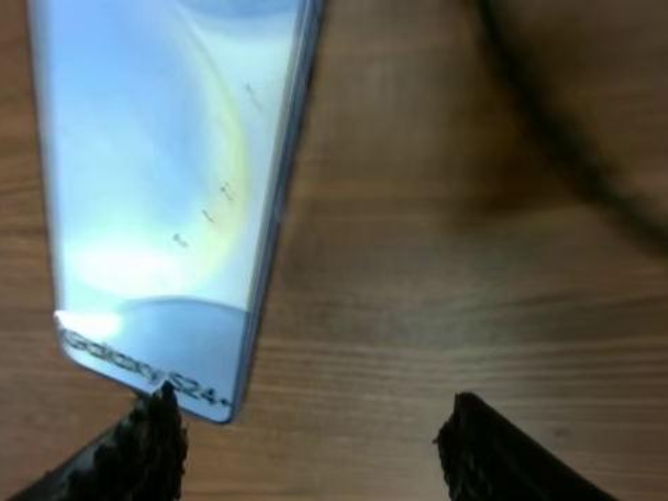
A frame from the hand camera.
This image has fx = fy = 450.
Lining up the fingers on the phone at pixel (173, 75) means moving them 3.7 centimeters left and 6.4 centimeters up.
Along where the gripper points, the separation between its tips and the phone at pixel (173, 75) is 4.4 centimeters.
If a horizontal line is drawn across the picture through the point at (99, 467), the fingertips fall above it.
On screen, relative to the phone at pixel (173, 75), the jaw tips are lower.
